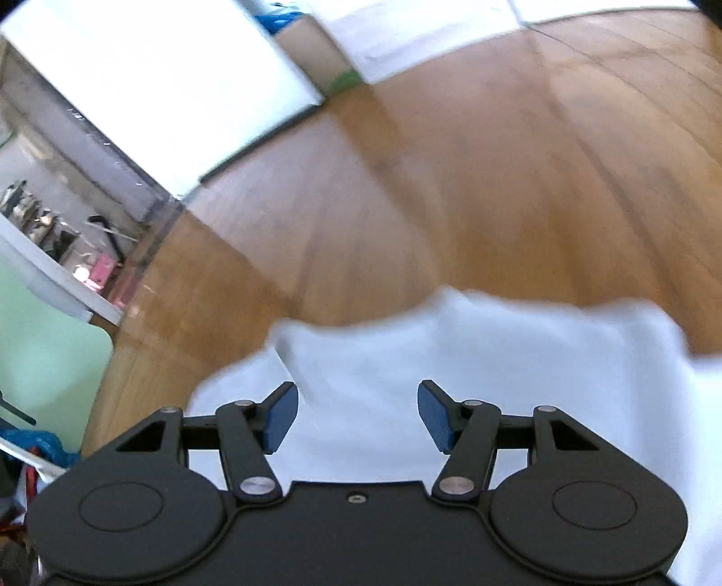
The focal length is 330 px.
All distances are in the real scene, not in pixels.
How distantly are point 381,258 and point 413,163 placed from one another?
0.516ft

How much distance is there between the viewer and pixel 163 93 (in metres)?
0.856

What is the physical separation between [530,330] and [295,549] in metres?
0.182

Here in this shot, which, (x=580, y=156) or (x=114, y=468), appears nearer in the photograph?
(x=114, y=468)

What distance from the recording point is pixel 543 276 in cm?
21.7

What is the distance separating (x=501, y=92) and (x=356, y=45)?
466 mm

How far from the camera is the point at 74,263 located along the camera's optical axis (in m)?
1.526

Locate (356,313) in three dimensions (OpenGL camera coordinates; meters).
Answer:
(0.002, 0.000, -0.306)

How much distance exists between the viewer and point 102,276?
5.479 feet

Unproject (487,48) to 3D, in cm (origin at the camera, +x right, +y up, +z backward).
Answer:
(28.3, 56.1, -50.9)

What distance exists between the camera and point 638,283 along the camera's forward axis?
0.166 metres

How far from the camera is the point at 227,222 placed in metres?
0.695

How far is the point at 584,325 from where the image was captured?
0.533 ft

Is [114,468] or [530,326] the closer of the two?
[114,468]

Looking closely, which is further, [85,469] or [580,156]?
[580,156]

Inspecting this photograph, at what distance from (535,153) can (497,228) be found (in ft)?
0.373

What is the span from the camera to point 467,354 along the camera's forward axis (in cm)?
20.2

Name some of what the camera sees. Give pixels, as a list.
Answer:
- green panel (45, 352)
